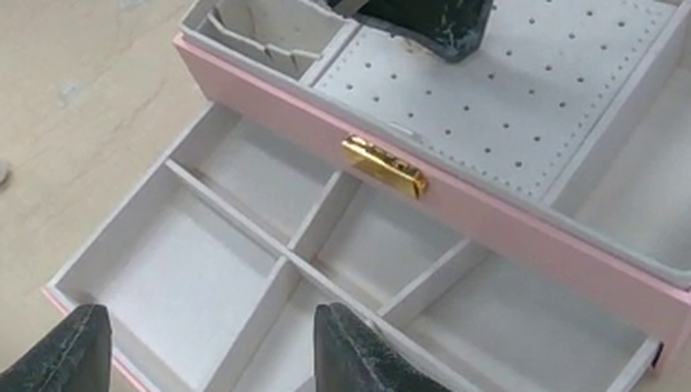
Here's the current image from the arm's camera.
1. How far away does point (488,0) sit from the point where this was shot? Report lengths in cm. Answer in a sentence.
Along the camera's viewing axis, point (488,0) is 28.8 cm out.
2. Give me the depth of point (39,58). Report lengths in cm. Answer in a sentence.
Along the camera's viewing axis, point (39,58) is 48.4 cm out.
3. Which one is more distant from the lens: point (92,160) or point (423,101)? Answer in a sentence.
Of point (92,160) and point (423,101), the one with the larger depth is point (92,160).
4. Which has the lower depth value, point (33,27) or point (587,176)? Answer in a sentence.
Of point (33,27) and point (587,176), the camera is closer to point (587,176).
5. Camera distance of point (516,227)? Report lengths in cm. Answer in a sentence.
Point (516,227) appears at a camera distance of 29.6 cm.
